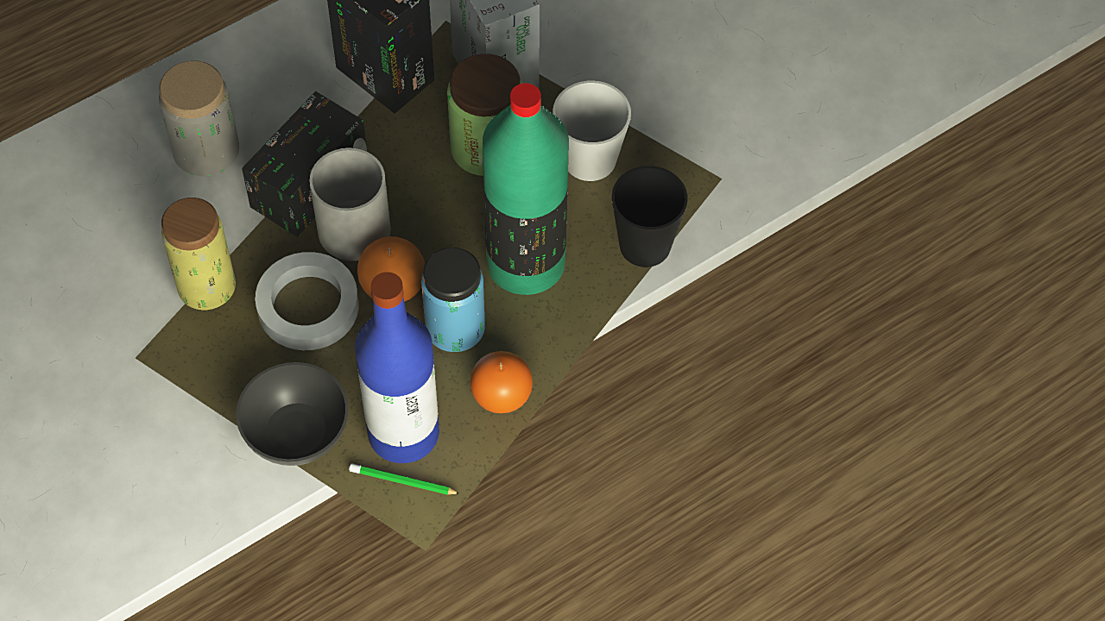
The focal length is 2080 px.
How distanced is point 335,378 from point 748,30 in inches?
26.16

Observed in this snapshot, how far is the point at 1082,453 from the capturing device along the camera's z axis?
3.250 meters

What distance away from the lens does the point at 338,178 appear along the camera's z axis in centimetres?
230.2

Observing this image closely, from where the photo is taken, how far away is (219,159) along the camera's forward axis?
2.341m

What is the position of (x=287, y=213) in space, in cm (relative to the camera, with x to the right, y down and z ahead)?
(-29.2, -10.7, 229.1)

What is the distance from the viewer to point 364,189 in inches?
91.44

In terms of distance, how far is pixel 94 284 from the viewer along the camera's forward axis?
7.518 feet

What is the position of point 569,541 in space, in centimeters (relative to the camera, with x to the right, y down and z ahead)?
(2.6, 35.2, 316.6)

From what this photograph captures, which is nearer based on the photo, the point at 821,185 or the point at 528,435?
the point at 821,185

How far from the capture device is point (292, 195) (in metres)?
2.257

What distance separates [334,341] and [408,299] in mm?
92

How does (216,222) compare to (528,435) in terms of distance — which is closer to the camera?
(216,222)

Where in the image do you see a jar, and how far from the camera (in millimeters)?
(476, 104), 2258 millimeters

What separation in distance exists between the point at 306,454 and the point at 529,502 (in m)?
1.050

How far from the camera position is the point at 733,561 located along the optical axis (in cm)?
315.2

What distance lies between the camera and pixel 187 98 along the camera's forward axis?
2263 mm

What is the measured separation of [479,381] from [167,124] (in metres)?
0.461

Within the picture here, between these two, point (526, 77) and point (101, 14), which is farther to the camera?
point (101, 14)
